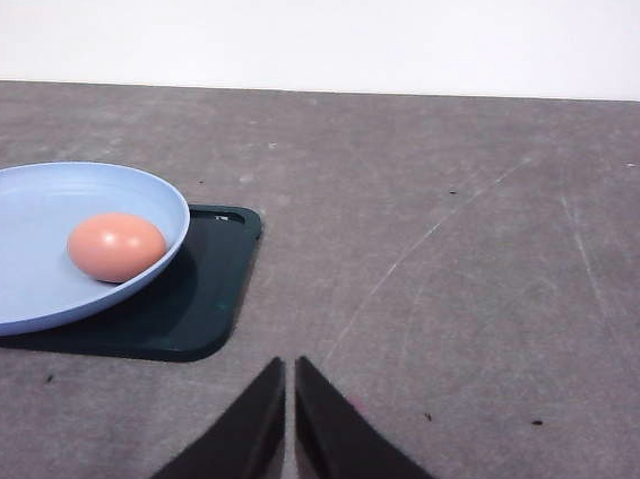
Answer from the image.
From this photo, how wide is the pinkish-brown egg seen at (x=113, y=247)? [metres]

0.049 metres

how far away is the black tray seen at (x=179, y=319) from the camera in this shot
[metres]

0.303 metres

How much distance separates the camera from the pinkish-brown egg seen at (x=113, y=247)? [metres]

0.303 metres

